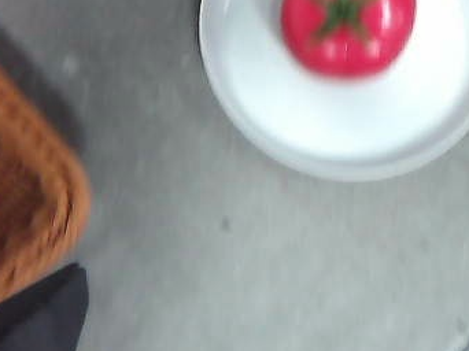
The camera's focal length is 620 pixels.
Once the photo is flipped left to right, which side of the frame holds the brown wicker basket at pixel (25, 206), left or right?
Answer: right
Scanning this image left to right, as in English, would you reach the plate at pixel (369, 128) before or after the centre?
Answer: after
